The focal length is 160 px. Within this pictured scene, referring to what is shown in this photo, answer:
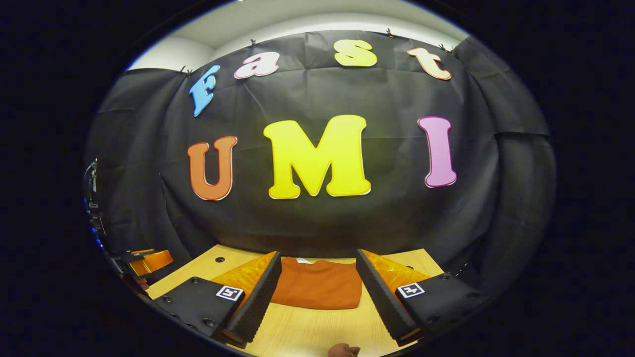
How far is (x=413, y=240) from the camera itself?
0.468 metres

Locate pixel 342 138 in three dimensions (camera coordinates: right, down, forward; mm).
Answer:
(65, -137, 419)

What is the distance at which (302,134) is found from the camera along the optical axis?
0.431 meters

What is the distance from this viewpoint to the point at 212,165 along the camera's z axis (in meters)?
0.477

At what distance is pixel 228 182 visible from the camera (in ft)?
1.575

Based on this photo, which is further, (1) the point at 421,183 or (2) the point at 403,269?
(1) the point at 421,183

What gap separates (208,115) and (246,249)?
2.023 ft

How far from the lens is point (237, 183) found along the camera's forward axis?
1.569ft

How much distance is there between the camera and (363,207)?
0.448 metres

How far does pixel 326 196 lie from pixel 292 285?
31.6cm

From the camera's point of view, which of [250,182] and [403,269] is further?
[250,182]

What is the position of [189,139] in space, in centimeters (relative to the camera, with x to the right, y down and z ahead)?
(-51.9, -19.6, 46.2)

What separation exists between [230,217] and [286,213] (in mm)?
228

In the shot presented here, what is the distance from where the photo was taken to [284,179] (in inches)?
17.92

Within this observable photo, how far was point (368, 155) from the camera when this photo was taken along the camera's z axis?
1.393ft

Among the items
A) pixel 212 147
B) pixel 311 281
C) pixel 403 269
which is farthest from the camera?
pixel 212 147

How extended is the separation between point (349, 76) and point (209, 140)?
544mm

